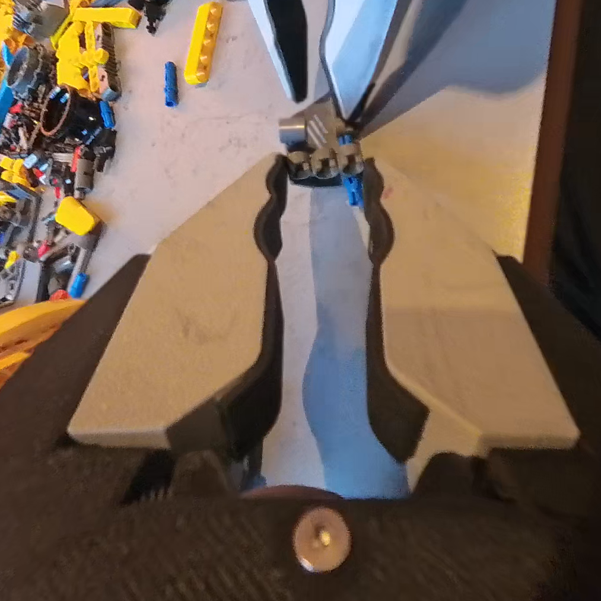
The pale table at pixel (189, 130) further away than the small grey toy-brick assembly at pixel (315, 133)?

Yes

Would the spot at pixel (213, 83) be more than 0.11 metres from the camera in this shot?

Yes

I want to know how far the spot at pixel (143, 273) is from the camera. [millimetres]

I'd say 93 millimetres.

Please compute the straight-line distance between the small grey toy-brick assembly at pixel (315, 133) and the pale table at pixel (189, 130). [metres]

I get 0.091 metres.

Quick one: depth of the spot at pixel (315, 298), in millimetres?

Maybe 160 millimetres.

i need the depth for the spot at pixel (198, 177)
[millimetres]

Roughly 203 millimetres.

